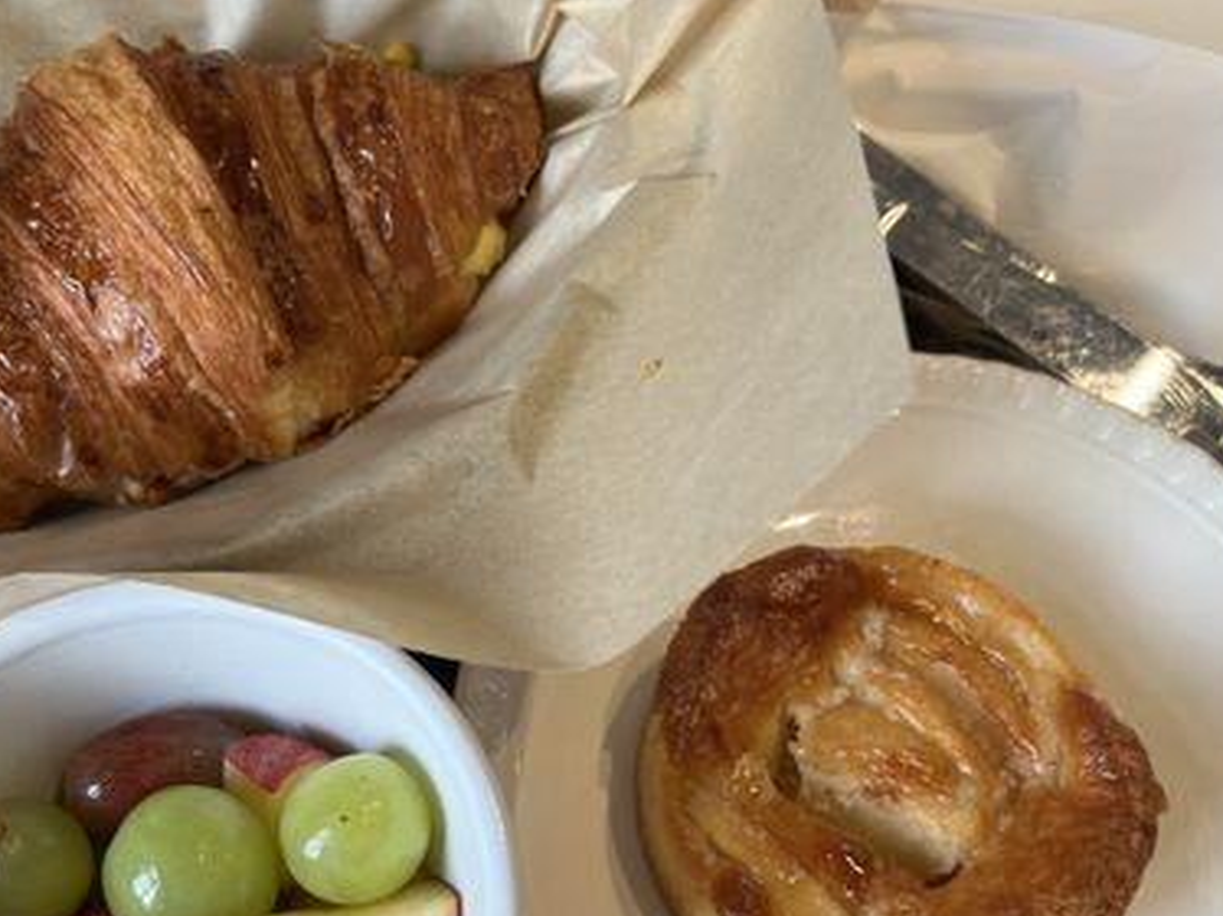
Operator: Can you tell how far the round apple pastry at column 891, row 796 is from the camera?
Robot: about 17.9in
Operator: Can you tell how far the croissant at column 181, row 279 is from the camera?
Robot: about 17.4in
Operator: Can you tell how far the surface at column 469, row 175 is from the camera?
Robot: about 18.1in
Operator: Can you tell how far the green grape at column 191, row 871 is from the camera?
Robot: about 15.7in
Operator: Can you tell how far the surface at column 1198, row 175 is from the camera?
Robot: about 21.0in
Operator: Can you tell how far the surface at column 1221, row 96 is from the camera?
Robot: about 20.8in
